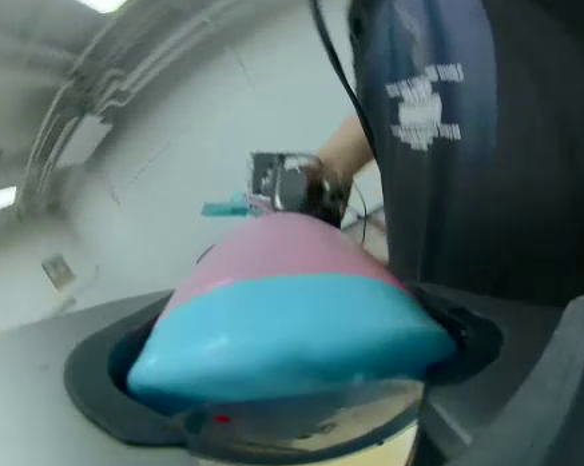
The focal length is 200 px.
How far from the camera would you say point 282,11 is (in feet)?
5.640

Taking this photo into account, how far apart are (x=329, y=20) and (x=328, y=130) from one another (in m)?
1.562

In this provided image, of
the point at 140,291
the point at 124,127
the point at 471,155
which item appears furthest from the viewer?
the point at 140,291

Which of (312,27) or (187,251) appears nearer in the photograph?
(312,27)

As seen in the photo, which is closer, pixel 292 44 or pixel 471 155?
pixel 471 155

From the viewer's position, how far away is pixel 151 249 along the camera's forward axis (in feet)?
10.941

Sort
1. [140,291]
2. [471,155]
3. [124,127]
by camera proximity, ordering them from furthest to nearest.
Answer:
1. [140,291]
2. [124,127]
3. [471,155]

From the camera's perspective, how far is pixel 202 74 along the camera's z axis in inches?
84.48

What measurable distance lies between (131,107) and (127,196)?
1.531 metres

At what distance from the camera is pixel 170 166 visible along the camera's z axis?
2.710 meters

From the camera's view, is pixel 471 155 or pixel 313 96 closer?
pixel 471 155

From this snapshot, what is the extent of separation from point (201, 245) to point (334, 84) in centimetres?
314.6

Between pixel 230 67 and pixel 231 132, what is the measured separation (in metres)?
0.941

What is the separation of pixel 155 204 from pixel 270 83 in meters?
2.633

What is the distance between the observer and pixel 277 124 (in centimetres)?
239.4

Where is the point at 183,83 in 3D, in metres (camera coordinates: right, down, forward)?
(-1.616, -2.085, 2.204)

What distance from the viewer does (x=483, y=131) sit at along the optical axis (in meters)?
0.085

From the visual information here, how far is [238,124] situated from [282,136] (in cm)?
64.0

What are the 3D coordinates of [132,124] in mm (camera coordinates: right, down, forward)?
(-2618, -1616, 2465)

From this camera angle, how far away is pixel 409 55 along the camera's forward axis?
112 mm

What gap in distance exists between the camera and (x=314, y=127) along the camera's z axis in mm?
2374

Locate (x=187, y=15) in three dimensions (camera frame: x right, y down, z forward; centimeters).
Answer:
(-146.2, -278.9, 153.4)

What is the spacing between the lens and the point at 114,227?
10.642ft
